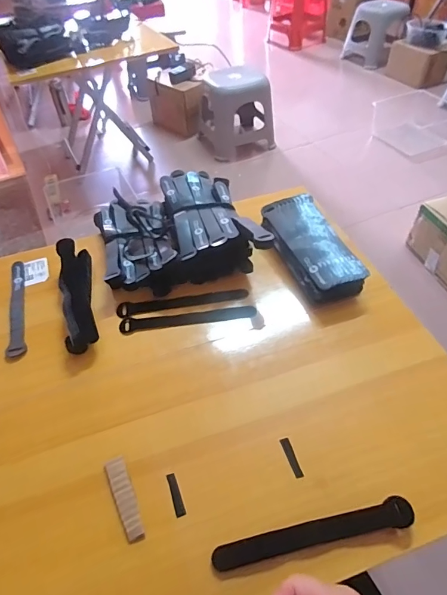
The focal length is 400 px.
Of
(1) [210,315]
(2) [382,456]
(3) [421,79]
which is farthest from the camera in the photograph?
(3) [421,79]

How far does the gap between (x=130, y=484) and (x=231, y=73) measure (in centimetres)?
175.1

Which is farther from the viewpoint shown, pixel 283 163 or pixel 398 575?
pixel 283 163

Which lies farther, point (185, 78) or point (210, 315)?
point (185, 78)

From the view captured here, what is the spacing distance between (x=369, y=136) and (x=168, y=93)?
0.976 meters

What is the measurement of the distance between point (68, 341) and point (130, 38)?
56.95 inches

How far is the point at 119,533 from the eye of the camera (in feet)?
1.291

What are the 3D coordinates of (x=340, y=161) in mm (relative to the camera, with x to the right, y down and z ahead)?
(545, -641, 1895)

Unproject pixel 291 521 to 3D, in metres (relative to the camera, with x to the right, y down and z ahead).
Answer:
(0.068, 0.229, 0.409)

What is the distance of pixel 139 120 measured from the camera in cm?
222.3

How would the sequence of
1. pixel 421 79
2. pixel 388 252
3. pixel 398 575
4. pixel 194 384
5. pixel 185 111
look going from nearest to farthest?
1. pixel 194 384
2. pixel 398 575
3. pixel 388 252
4. pixel 185 111
5. pixel 421 79

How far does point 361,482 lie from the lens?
42.8 cm

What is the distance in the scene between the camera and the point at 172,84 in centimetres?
184.8

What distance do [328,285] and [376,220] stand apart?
48.92 inches

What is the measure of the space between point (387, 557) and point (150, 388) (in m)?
0.310

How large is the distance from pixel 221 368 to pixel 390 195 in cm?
150.5

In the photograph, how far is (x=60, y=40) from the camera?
1.311 m

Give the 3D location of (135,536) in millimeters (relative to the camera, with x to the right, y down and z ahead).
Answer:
(-89, 237, 390)

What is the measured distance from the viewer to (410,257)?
1.352 m

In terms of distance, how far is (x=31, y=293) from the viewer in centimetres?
61.2

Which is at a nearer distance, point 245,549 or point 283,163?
point 245,549

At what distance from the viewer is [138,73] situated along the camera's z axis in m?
2.217

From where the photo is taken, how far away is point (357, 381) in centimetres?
50.5
